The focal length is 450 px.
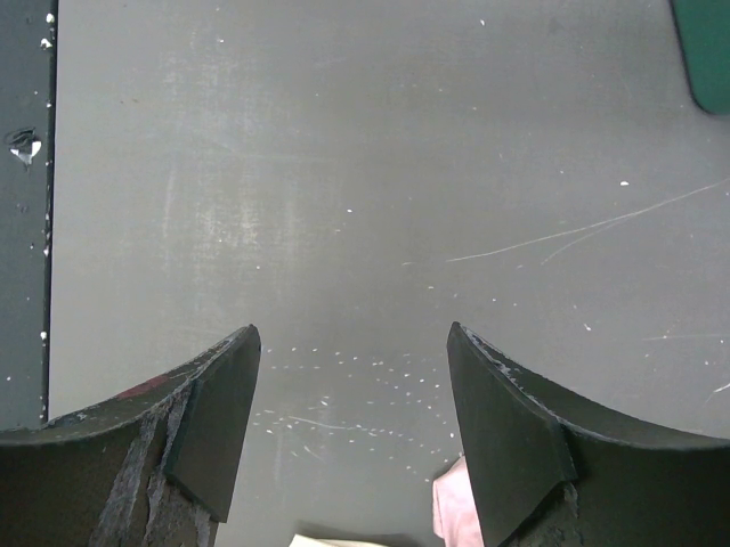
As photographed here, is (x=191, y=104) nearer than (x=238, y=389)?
No

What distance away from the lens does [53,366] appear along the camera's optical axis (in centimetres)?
28.5

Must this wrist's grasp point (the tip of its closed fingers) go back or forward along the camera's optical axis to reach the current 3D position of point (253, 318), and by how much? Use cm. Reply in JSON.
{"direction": "forward", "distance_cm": 15.3}

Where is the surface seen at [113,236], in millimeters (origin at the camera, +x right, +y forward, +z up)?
(-164, 290, 27)

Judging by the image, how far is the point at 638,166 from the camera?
1.113ft

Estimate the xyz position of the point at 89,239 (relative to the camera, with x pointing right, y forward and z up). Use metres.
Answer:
(-0.179, 0.288, 0.024)

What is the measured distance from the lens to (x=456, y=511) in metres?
0.306

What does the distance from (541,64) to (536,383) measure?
308mm

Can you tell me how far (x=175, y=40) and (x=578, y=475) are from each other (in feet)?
1.102

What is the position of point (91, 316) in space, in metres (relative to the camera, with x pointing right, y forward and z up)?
(-0.178, 0.288, -0.025)

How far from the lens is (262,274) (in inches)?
11.93

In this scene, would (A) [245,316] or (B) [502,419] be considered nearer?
(B) [502,419]

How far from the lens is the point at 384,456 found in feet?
1.031

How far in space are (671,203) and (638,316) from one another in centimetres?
9.2

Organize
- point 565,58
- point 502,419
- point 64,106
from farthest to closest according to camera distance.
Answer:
point 565,58 → point 64,106 → point 502,419

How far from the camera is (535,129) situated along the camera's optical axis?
12.92 inches

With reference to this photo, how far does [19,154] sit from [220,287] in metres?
0.150

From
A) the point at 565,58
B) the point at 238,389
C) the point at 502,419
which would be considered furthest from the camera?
the point at 565,58

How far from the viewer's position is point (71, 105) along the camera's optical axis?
0.937 ft

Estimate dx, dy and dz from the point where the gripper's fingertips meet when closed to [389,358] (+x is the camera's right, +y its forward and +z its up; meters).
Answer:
(0.021, 0.165, -0.037)

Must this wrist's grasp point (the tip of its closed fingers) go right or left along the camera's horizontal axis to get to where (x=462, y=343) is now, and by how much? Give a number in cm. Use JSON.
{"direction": "right", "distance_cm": 3.3}

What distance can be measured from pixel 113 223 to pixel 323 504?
0.236 metres

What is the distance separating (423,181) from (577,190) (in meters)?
0.119

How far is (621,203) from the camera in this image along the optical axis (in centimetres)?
33.8

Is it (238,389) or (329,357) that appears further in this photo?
(329,357)

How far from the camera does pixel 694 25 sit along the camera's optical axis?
33.0 centimetres

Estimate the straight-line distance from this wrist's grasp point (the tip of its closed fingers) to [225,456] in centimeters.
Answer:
5.5
